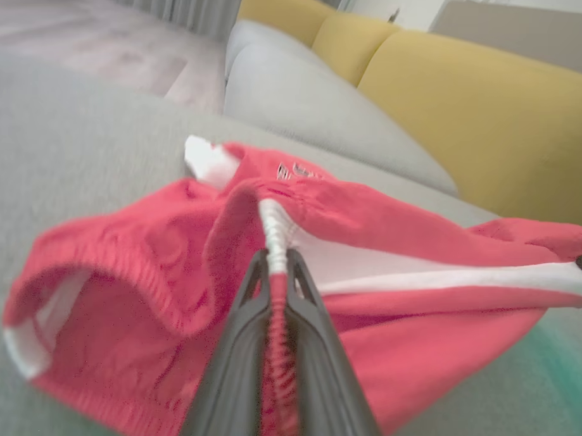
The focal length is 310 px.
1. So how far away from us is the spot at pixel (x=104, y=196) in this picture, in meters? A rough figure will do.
0.19 meters or so.
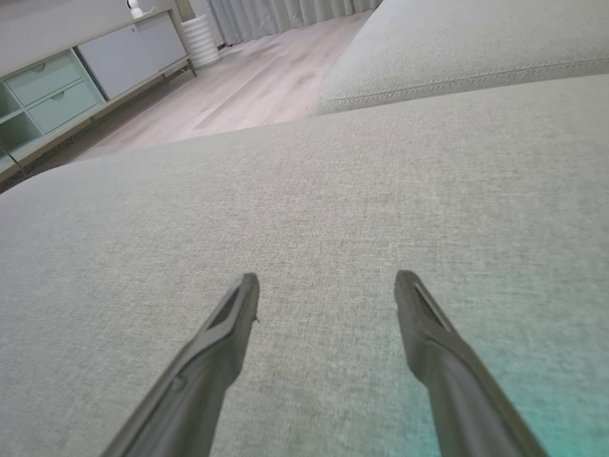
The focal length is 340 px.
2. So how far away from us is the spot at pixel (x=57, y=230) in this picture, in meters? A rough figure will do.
0.27 meters or so.
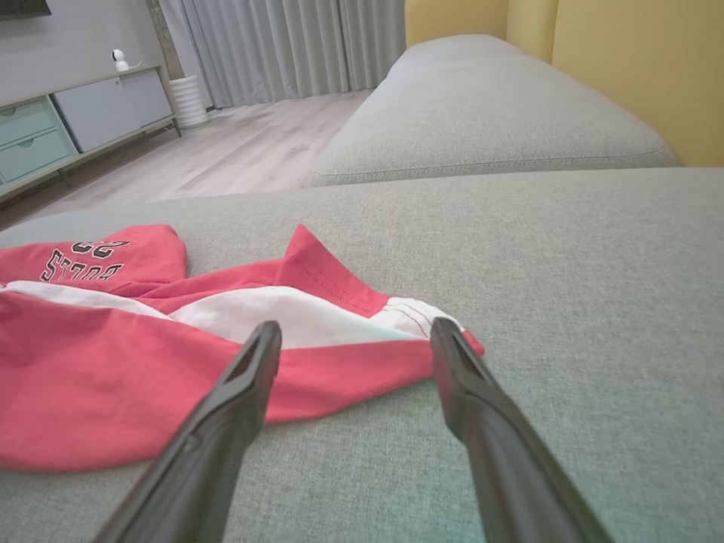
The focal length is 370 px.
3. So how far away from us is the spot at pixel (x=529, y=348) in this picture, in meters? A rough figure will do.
0.18 meters or so.
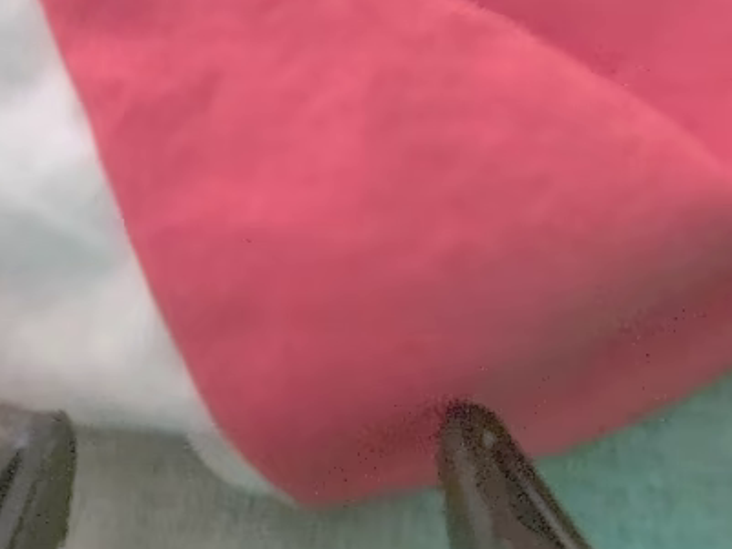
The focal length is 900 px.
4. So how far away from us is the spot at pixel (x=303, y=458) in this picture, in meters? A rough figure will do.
0.10 meters or so.
